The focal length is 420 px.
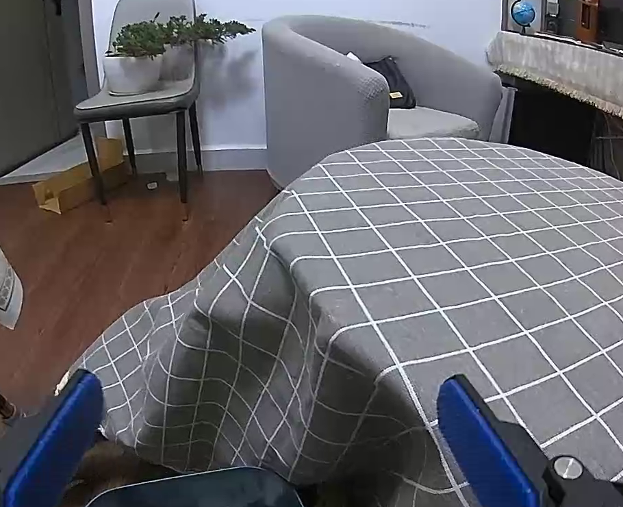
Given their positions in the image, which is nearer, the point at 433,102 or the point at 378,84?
the point at 378,84

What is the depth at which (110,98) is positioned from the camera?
1256mm

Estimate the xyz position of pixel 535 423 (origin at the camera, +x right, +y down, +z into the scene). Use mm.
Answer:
(100, 73, 155)

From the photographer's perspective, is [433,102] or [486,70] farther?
[433,102]

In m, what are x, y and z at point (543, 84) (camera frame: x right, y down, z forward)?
(0.861, -0.606, 1.276)

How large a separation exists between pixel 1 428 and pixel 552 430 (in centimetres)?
91.6

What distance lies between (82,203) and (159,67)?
631 mm

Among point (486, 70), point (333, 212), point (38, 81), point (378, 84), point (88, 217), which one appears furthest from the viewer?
point (38, 81)

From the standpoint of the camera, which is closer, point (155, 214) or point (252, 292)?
point (252, 292)

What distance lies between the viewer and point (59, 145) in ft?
7.30

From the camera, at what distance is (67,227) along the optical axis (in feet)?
4.38

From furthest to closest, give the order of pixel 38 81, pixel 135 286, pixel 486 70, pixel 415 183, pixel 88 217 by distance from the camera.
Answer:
pixel 38 81 → pixel 88 217 → pixel 486 70 → pixel 135 286 → pixel 415 183

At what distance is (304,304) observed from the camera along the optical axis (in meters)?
0.24

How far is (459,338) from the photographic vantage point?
0.666 feet

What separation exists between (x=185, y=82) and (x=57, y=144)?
1455mm

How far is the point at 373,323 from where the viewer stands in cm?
21.1

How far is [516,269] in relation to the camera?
0.854ft

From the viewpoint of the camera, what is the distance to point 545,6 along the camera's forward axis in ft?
4.75

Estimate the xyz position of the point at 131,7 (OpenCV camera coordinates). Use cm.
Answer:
(-68.4, -98.0, 134.8)

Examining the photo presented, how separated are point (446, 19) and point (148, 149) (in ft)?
4.62

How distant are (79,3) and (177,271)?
4.214 feet

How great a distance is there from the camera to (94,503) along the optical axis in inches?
12.29

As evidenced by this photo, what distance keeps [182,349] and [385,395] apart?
22.0 cm
